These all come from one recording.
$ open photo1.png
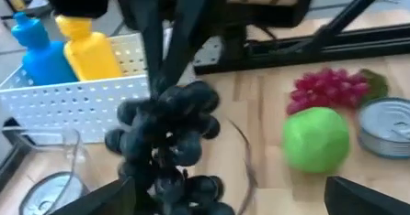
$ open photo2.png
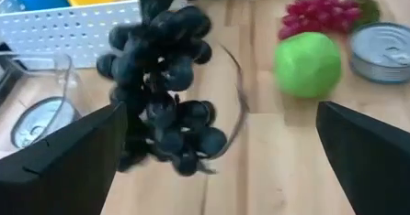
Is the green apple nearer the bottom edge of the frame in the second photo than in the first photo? no
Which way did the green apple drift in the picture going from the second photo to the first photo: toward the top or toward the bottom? toward the bottom
